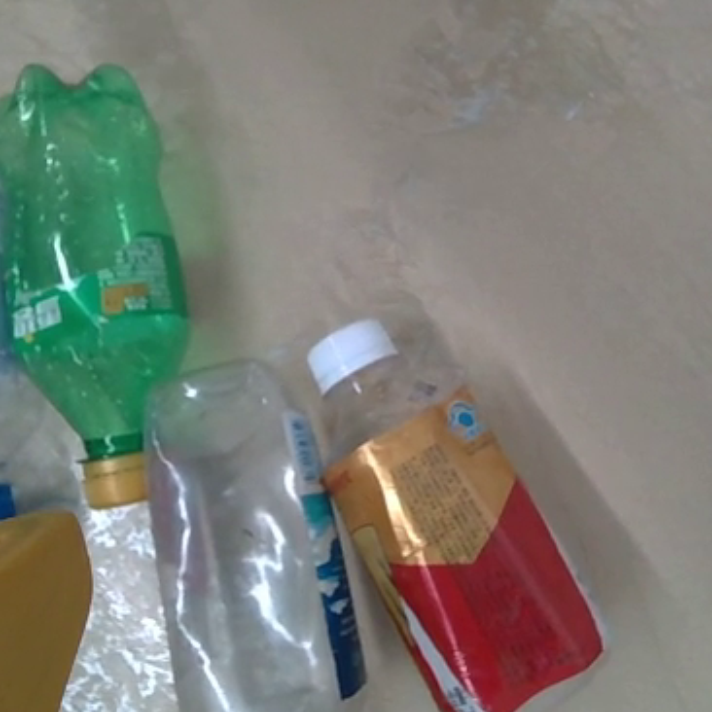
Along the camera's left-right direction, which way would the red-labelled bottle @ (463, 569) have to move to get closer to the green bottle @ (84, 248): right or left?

Left

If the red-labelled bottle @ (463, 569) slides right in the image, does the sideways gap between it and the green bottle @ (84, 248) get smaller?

No

